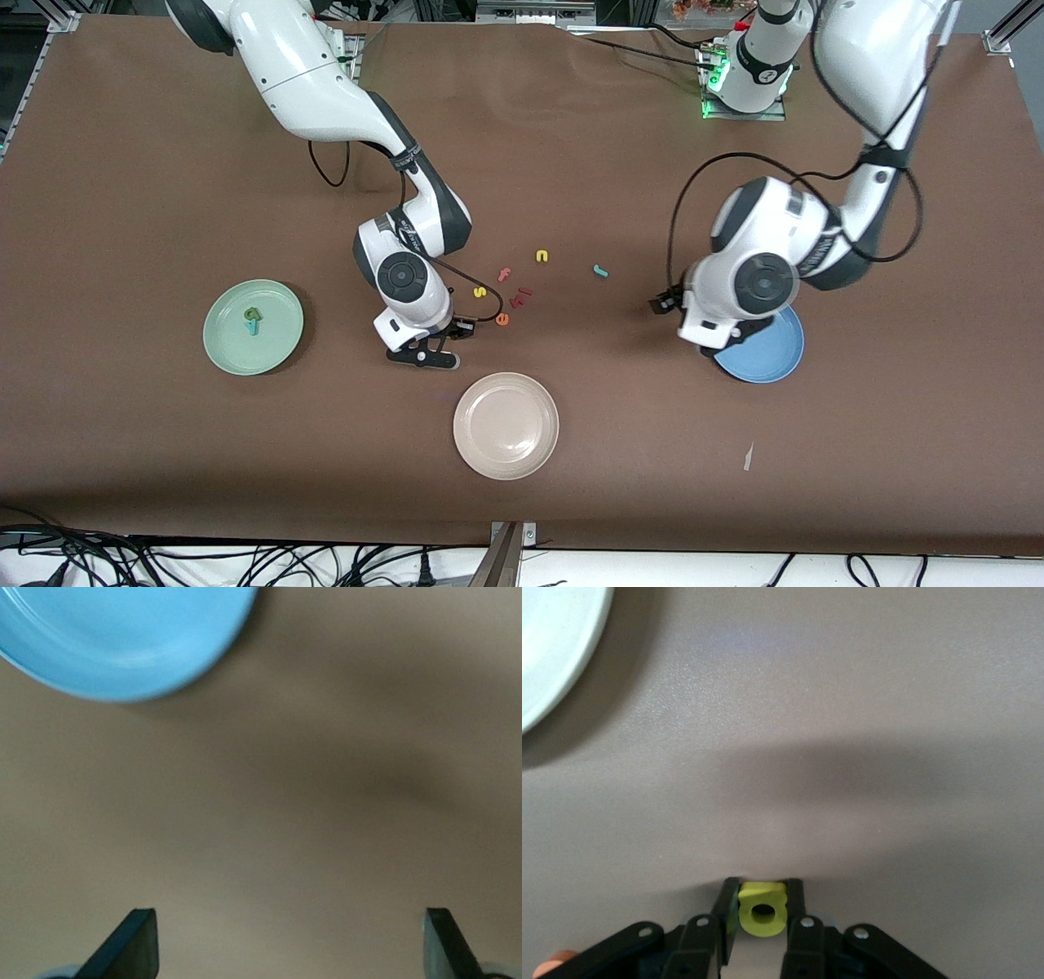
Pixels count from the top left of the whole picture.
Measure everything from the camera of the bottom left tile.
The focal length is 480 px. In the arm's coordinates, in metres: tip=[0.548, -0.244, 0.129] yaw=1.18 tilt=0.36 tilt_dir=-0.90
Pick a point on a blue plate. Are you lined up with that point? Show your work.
Blue plate: at (169, 624)
Where the gripper would land: (344, 754)
Error right in the image: about -0.098 m
Error up in the image: about 0.078 m
Image right, in the arm's axes = (cos(yaw), sin(yaw)) = (cos(1.18), sin(1.18)) = (0.381, 0.925)
Image up, in the arm's axes = (-sin(yaw), cos(yaw)) = (-0.925, 0.381)
Move = error right * image right + error up * image up = -0.098 * (0.381, 0.925) + 0.078 * (-0.925, 0.381) = (-0.109, -0.061) m
Goal = tip + move = (0.548, -0.244) + (-0.109, -0.061) = (0.439, -0.305) m
Length of the move = sqrt((-0.109)^2 + (-0.061)^2) = 0.125 m
Lined up (within 0.02 m)? 0.125 >= 0.02, so no
